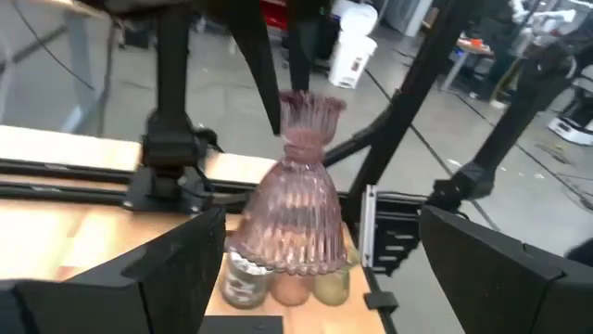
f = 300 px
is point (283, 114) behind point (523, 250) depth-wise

yes

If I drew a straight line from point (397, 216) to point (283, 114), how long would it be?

About 56.7 cm.

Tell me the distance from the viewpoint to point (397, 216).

Its depth is about 69.2 cm.

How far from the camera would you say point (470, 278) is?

Its depth is about 8.0 cm.

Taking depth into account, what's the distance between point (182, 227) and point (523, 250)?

Somewhere around 8.8 cm.

